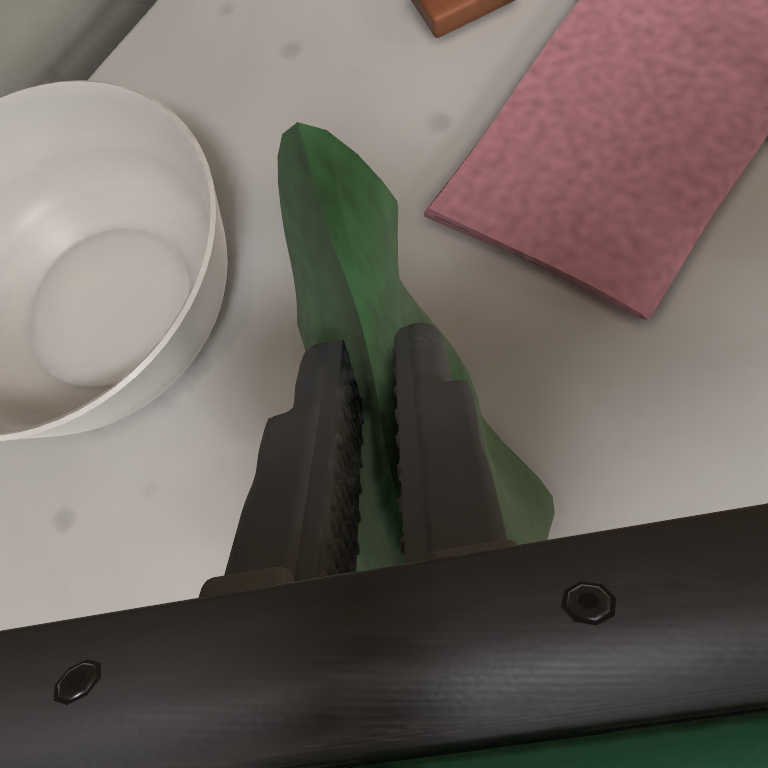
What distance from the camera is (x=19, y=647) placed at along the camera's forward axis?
6.8 centimetres

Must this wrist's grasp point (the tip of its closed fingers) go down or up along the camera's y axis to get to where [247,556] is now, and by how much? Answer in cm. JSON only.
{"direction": "down", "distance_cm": 2.9}

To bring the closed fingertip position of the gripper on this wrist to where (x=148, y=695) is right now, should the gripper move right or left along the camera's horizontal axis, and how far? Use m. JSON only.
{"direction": "left", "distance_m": 0.021}

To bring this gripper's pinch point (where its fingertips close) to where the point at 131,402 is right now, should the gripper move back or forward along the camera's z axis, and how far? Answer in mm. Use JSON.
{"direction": "forward", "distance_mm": 138}

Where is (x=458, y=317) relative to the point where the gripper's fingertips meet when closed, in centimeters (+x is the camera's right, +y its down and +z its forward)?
(4.1, -3.1, 17.8)

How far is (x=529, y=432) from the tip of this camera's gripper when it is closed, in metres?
0.173

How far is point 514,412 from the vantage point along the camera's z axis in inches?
12.25

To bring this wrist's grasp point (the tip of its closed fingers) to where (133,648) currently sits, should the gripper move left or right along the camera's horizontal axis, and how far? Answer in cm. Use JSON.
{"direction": "left", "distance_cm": 2.4}

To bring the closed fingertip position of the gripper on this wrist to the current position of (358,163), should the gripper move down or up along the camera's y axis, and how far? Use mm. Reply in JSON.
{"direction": "up", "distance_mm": 43}

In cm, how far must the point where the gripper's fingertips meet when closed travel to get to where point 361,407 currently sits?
1.1

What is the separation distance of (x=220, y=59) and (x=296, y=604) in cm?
43.1

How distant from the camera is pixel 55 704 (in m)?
0.061

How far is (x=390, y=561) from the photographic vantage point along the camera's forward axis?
131mm

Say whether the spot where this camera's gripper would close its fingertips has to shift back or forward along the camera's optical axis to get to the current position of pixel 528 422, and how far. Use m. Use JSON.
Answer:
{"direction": "forward", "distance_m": 0.156}

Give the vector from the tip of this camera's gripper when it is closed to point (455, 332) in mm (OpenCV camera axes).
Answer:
(39, -23, 176)

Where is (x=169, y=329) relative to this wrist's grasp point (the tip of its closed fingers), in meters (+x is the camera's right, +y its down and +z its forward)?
(-0.091, -0.020, 0.116)

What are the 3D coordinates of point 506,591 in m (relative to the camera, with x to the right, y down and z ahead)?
(0.012, 0.020, 0.060)

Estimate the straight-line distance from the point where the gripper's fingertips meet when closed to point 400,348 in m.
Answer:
0.017

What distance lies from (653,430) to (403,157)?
0.205 meters

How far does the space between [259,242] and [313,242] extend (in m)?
0.223
